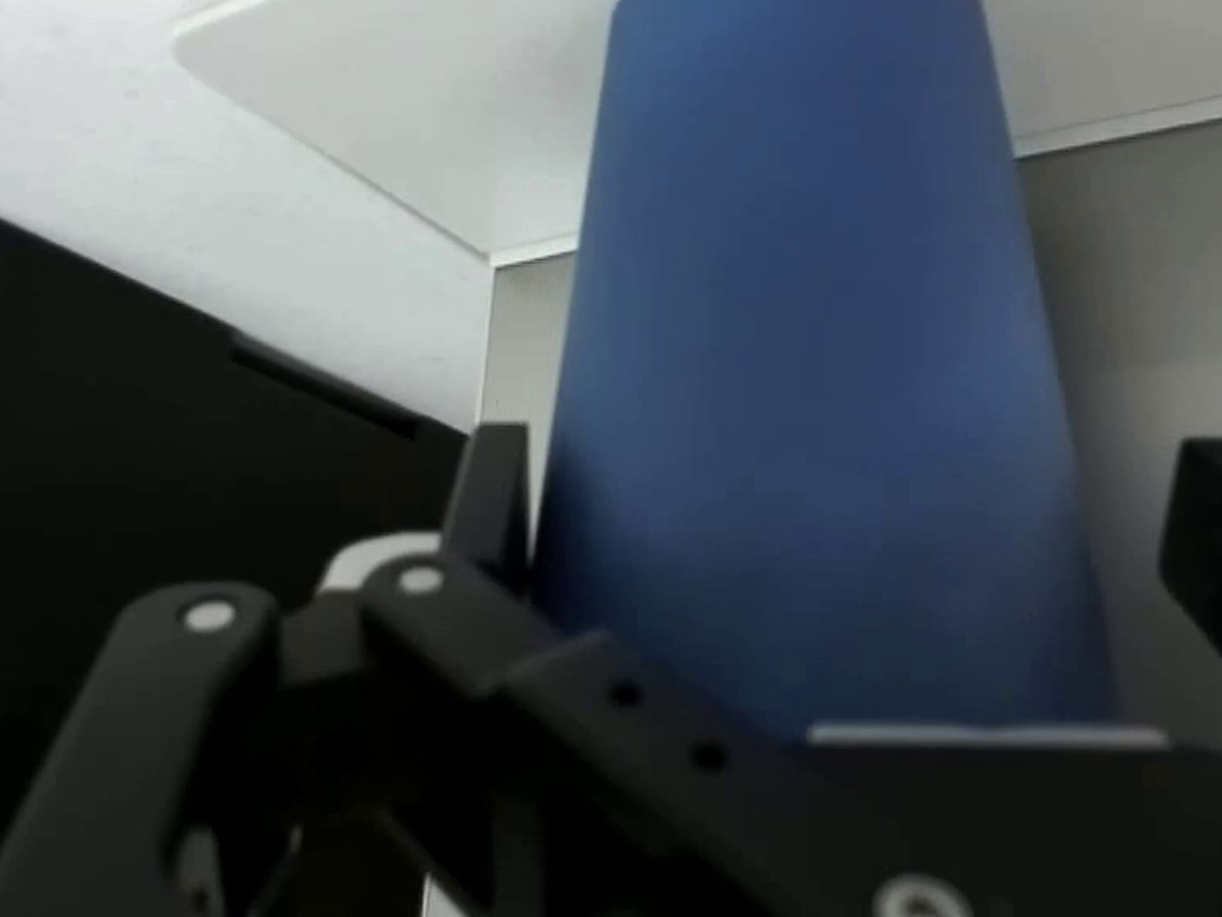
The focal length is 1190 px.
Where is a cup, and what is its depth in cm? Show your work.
Position in the image: (805, 240)
Edge pixels: (568, 334), (1044, 316)
Size in the image = sqrt((1044 - 568)^2 + (334 - 316)^2) = 476 px
Real size ≈ 6.2 cm
Depth = focal length * real size / size in the image = 1190 * 6.2 / 476 = 15.5 cm
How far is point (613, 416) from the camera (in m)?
0.14
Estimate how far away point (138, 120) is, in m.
0.27
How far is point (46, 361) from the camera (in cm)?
32.4
